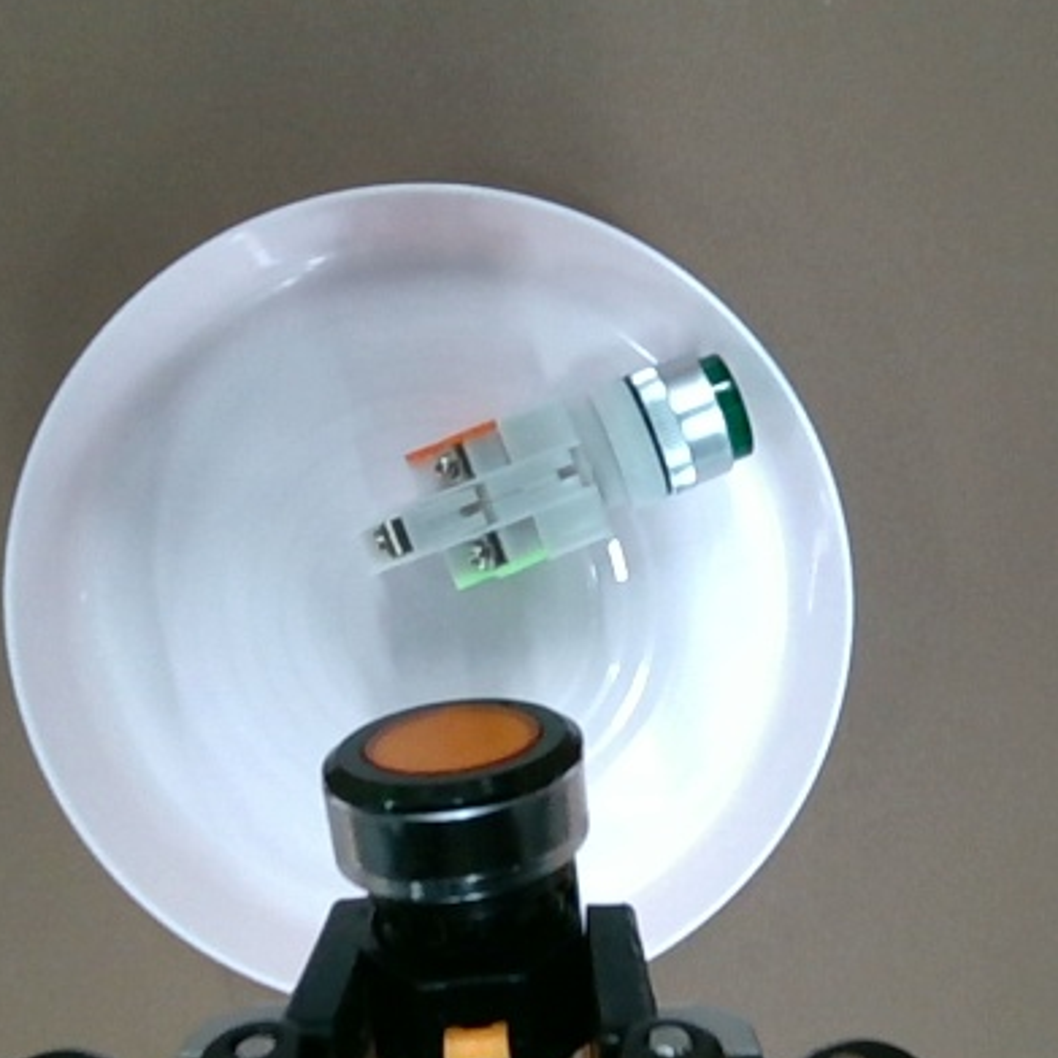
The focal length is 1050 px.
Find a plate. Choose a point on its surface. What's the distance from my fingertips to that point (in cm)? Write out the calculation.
Where the fingertips would meet: pixel (484, 959), depth ≈ 16.4 cm
Plate: pixel (207, 629), depth ≈ 24.3 cm
Ahead = object depth − fingertip depth = 24.3 − 16.4 = 7.9 cm
Right of the fingertips ≈ -7.0 cm
Down from the fingertips ≈ -4.8 cm
Straight-line distance = √(ahead² + right² + down²) = √(7.9² + (-7.0)² + (-4.8)²) = 11.6 cm
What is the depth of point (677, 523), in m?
0.240
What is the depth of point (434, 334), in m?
0.233
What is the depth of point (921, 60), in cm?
23.0
